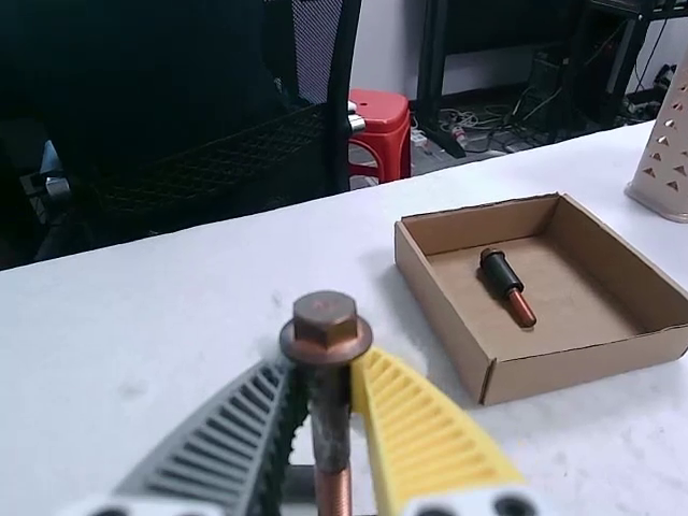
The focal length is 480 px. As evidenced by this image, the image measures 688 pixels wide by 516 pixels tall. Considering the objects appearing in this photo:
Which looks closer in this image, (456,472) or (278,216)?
(456,472)

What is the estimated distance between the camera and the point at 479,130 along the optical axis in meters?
2.275

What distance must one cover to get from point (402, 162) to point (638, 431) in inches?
56.89

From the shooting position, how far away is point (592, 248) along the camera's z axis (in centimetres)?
39.1

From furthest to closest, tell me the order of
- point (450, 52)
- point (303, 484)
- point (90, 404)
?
point (450, 52) → point (90, 404) → point (303, 484)

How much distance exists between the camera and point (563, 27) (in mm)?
2250

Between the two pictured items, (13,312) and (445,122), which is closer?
(13,312)

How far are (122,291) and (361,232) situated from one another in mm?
213

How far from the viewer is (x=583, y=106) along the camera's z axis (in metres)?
2.161

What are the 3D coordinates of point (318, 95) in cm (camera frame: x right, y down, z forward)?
(-4.4, -27.6, 81.0)

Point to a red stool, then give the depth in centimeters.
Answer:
(382, 119), 149.0 centimeters

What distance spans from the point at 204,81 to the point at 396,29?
5.752 ft

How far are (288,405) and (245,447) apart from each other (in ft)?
0.056

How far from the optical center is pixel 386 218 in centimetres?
47.2

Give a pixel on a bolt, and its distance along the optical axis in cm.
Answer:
(326, 328), 11.1 cm

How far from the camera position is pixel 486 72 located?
236.4cm

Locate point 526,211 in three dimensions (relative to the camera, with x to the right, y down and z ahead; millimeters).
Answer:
(157, -43, 420)

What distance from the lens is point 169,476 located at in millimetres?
85

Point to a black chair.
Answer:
(194, 140)

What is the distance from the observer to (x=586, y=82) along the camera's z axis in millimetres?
2096
